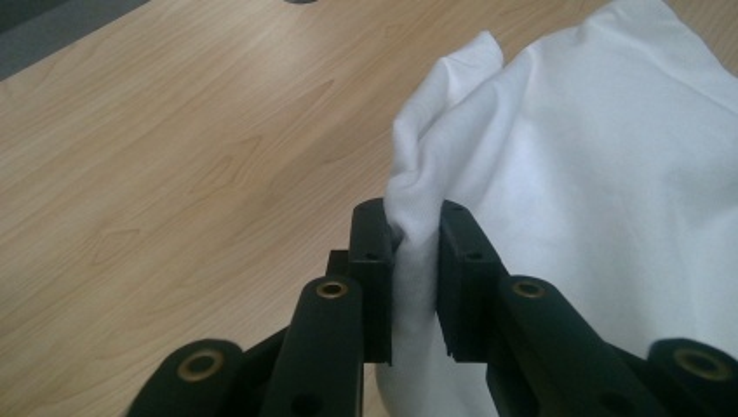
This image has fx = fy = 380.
how far the surface at column 167, row 40 from the surface at column 80, row 252
(Unit: cm) Digits only. -> 18.5
how far the surface at column 20, row 197 from the surface at column 496, row 358
(Unit: cm) Digits only. -> 30.9
how far the surface at column 103, row 172 from the surface at column 288, row 115
(Unit: cm) Digits only. -> 13.0
is the surface at column 342, row 61 closer than 20 centimetres to the camera
Yes or no? -> No.
Say the depth of the surface at column 103, row 172. (Unit: cm) Digits only. -> 25.4
Compare the depth of the surface at column 496, row 358 and the surface at column 20, row 197; which is closer to the camera? -> surface at column 496, row 358
